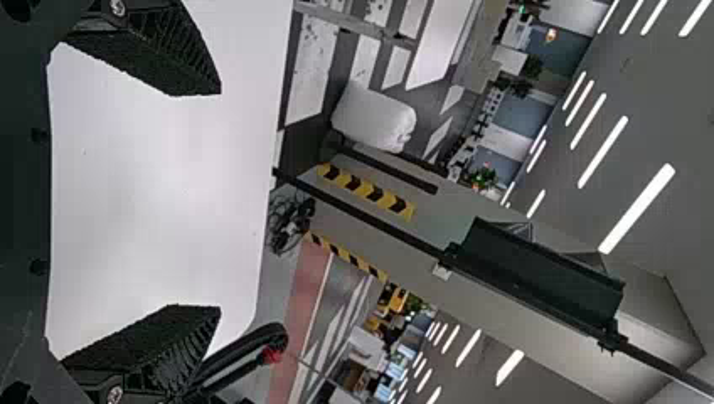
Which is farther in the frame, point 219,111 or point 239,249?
point 239,249

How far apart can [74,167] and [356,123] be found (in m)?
2.253

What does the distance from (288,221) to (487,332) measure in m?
1.691

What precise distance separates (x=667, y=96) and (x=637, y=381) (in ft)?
12.130

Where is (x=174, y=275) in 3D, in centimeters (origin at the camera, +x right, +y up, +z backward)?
(-27.9, -11.4, -55.4)

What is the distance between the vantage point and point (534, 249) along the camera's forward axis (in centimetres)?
171.2

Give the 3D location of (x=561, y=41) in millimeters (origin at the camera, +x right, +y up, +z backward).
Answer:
(6223, 4854, -11022)

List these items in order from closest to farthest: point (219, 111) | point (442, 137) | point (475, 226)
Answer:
1. point (219, 111)
2. point (475, 226)
3. point (442, 137)

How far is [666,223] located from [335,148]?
9.556 ft

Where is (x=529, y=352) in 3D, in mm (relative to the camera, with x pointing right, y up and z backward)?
(1250, -1107, -2629)

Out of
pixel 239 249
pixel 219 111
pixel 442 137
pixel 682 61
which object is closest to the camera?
pixel 219 111

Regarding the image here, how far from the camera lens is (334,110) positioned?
2609 mm

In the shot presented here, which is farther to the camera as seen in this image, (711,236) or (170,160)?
(711,236)

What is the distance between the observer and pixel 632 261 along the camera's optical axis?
10.953ft

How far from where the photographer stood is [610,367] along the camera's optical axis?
7.994 feet

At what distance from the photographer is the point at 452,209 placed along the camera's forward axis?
2.762 m

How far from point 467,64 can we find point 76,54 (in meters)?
6.763

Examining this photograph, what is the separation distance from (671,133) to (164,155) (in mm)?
4966

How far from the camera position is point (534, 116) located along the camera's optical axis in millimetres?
11941

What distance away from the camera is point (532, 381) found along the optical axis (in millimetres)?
4097

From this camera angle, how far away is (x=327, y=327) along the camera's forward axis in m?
6.073

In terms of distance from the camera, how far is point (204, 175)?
0.514 meters

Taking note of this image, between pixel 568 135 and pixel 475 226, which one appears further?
pixel 568 135
